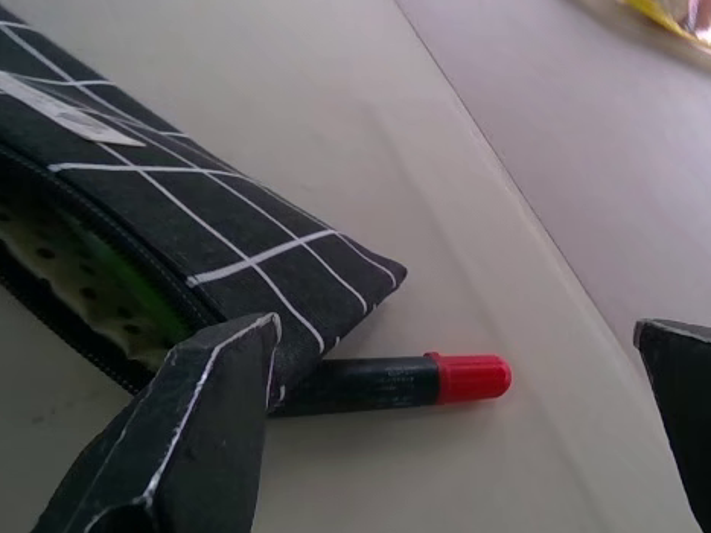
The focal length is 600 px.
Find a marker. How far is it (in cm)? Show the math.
Location: (392, 382)
Edge pixels: (390, 358), (394, 408)
Size in pixels = √((394 - 390)² + (408 - 358)²) = 50 px
True size ≈ 1.6 cm
Depth = focal length · true size / size in pixels = 600 · 1.6 / 50 = 19.2 cm
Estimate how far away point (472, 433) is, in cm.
21.2
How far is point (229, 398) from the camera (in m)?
0.077
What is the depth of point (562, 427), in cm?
22.8
